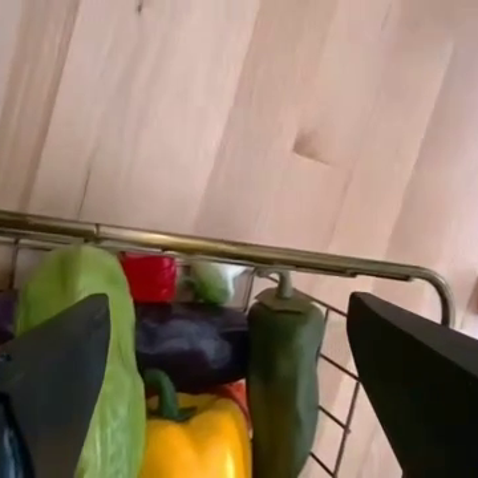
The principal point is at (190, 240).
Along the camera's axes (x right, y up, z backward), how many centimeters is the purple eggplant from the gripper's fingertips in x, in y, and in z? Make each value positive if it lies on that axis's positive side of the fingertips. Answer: (-1.0, -3.4, -12.0)
